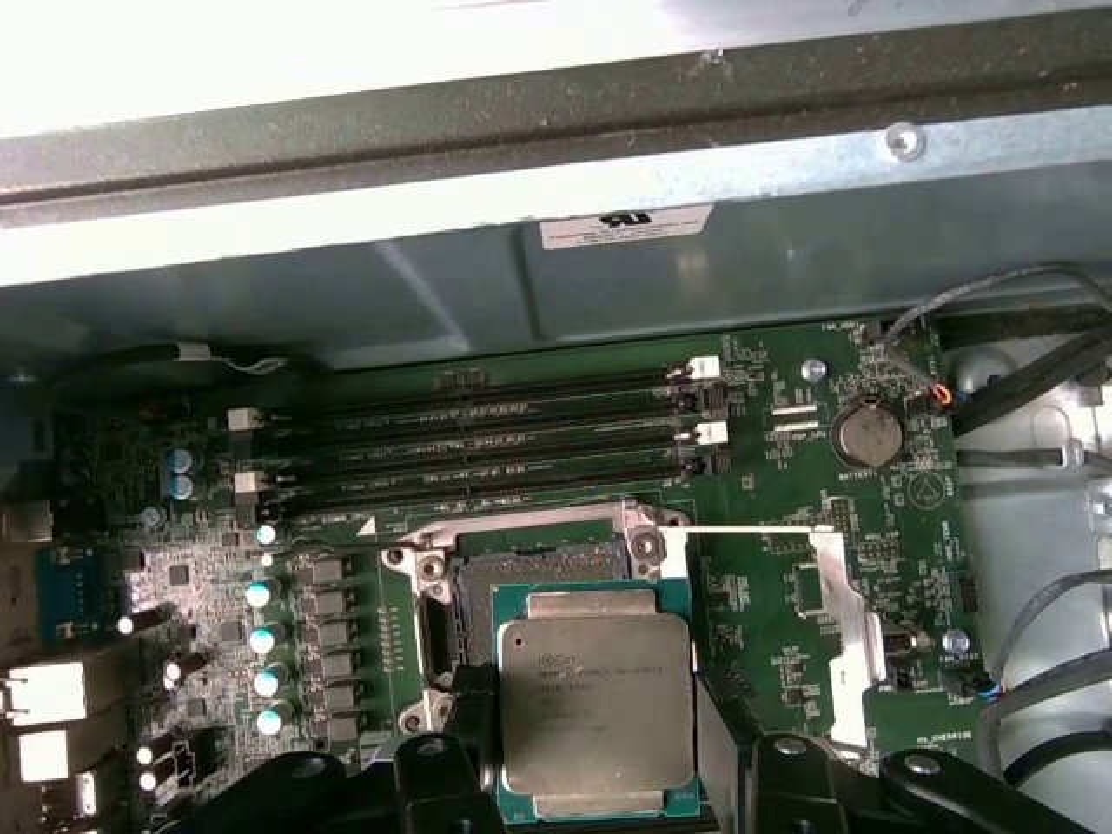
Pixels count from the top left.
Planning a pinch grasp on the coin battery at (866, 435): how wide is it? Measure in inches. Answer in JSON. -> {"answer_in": 0.9}
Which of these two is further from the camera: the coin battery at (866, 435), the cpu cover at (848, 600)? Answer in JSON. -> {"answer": "coin battery"}
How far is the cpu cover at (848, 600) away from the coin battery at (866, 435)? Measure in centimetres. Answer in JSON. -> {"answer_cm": 6.8}
